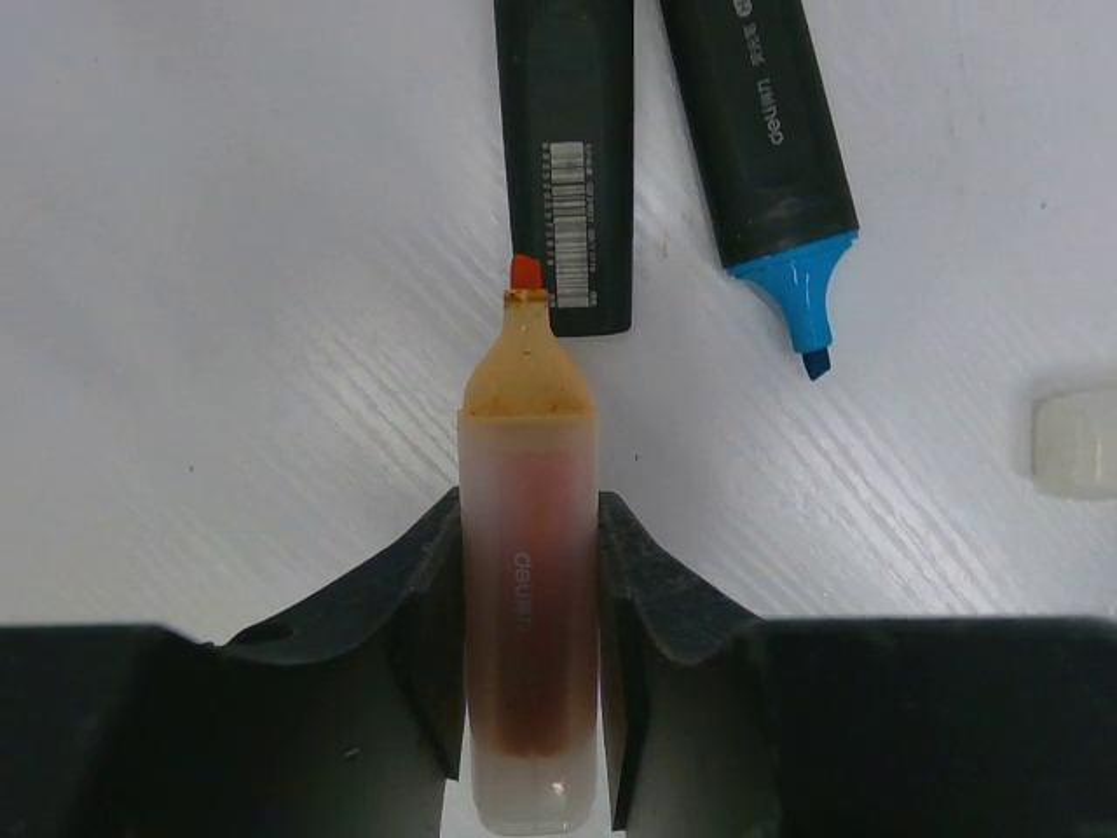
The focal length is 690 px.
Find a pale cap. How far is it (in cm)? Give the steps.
Pixel: (1074, 440)
Endpoints: (1074, 390), (1074, 498)
Size in the image = 498 − 390 = 108 px
Real size ≈ 2.3 cm
Depth = focal length × real size ÷ size in the image = 690 × 2.3 ÷ 108 = 14.7 cm
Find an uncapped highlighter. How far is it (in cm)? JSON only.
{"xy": [529, 454], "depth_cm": 11.6}
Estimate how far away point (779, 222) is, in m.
0.131
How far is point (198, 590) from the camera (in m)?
0.171
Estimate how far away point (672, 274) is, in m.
0.148
